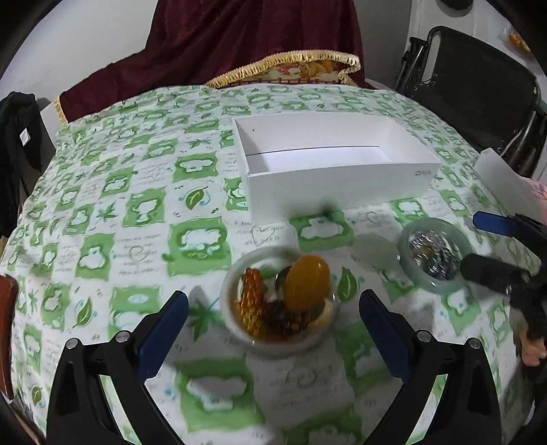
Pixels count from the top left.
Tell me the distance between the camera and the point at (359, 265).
approx. 5.3 inches
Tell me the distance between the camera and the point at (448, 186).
approx. 7.9 inches
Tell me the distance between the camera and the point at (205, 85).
approx. 14.0 inches
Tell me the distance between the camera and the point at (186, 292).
approx. 4.7 inches
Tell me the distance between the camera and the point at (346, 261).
approx. 5.4 inches
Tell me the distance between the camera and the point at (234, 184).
approx. 7.0 inches
